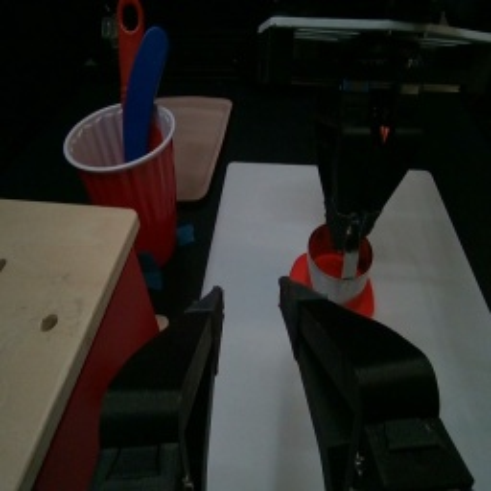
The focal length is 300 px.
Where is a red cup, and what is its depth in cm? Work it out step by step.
Position in the image: (146, 185)
Opposite edges: (84, 185), (174, 183)
Apparent size = sqrt((174 - 84)**2 + (185 - 183)**2) = 90 px
Actual size ~ 7.6 cm
Distance = focal length * actual size / apparent size = 300 * 7.6 / 90 = 25.3 cm
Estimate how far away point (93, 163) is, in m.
0.285
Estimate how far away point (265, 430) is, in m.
0.220
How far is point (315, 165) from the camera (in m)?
0.401
